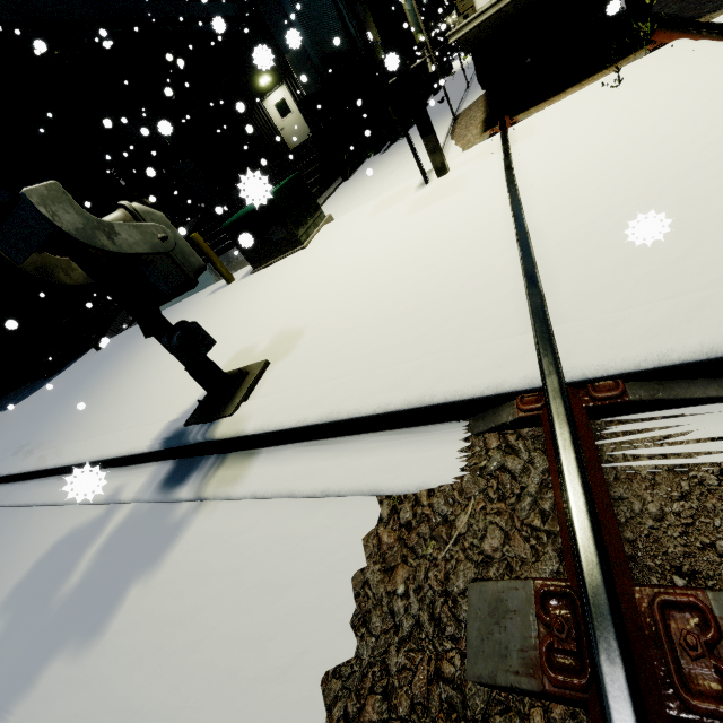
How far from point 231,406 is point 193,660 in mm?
1708

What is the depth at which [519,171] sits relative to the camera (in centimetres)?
385

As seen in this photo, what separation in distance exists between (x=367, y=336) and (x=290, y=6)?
66.2 feet

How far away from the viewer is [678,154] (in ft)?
8.23

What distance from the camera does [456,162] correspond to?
548 cm

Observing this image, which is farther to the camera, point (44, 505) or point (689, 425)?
point (44, 505)

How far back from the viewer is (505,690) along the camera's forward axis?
1104mm

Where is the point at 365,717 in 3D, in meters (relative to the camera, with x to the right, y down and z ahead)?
(0.01, 1.29, 1.31)

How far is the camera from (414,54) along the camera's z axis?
22.7 m

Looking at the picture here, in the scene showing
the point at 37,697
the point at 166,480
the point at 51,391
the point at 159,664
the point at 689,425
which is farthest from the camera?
the point at 51,391

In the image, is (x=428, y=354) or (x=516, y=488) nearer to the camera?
(x=516, y=488)

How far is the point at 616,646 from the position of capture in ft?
2.92

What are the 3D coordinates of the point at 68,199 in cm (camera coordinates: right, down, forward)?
(-186, -103, 229)

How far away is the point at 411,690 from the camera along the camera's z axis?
1272 millimetres

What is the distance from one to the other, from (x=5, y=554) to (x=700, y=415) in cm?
636

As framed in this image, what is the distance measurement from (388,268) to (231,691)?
11.0ft

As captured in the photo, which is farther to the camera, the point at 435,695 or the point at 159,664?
the point at 159,664

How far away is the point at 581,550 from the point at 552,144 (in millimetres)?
4333

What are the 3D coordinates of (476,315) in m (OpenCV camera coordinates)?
(0.75, -0.30, 2.36)

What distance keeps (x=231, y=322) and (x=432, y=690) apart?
5.01 meters

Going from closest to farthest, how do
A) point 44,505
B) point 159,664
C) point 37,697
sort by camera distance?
point 159,664, point 37,697, point 44,505

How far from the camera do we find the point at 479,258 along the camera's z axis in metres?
2.88

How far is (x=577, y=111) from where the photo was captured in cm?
431
